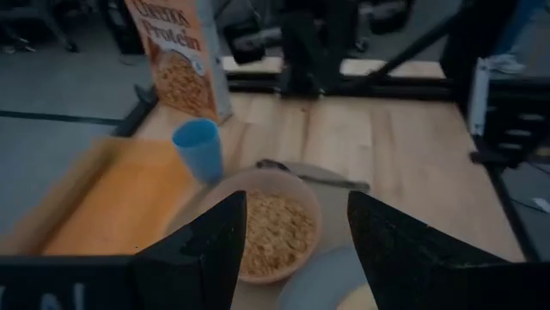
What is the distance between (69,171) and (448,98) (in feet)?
2.620

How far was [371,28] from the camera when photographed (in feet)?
0.945

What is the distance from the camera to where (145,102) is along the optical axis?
0.699 metres

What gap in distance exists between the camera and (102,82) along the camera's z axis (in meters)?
2.533

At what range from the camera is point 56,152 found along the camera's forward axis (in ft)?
6.221

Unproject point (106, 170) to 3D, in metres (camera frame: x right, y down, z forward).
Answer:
(-0.345, 0.027, 0.559)

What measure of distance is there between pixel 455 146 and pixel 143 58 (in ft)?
9.948

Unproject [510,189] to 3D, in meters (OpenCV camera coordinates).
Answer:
(0.407, 0.055, 0.479)

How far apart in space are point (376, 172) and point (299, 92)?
0.292 m

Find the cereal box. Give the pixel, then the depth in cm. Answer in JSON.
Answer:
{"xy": [179, 53], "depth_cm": 57.4}

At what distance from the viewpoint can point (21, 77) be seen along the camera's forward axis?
2686 mm

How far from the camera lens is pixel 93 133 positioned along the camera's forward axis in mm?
2026

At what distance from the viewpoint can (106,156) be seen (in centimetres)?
55.6

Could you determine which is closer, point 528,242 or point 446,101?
point 528,242

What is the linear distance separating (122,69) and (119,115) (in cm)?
79.7

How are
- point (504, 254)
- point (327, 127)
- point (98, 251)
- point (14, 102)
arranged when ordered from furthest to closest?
point (14, 102), point (327, 127), point (98, 251), point (504, 254)

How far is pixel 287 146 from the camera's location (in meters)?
0.577

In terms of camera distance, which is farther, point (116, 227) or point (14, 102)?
point (14, 102)
